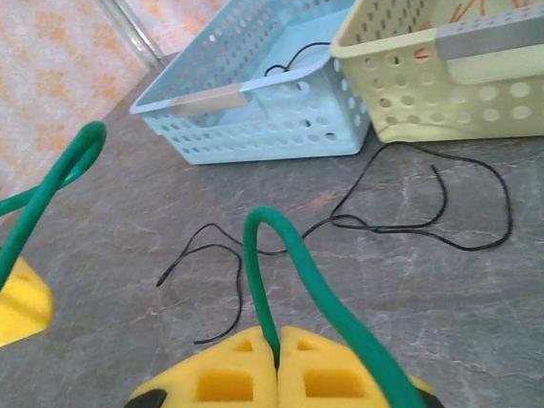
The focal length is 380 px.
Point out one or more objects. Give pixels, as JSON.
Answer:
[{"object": "green cable", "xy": [253, 265]}]

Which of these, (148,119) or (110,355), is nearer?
(110,355)

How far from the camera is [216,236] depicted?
303 millimetres

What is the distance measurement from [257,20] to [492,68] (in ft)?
1.166

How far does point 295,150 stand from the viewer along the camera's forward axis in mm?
302

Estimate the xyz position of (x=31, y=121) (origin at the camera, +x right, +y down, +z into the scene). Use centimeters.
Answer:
(-40.3, -13.8, 62.9)

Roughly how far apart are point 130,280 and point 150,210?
0.085 metres

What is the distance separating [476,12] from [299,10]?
24.1 cm

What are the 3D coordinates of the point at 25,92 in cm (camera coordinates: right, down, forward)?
(-40.7, -18.4, 61.9)

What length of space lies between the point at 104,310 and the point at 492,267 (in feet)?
0.935

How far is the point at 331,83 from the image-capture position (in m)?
0.233

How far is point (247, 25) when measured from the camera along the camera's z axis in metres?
0.462

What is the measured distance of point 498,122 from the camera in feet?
0.700

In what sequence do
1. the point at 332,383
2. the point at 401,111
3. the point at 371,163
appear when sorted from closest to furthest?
the point at 332,383 → the point at 401,111 → the point at 371,163

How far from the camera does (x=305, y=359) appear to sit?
74mm

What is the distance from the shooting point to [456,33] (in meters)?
0.172

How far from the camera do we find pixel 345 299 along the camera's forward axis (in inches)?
8.25

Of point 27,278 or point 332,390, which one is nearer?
point 332,390
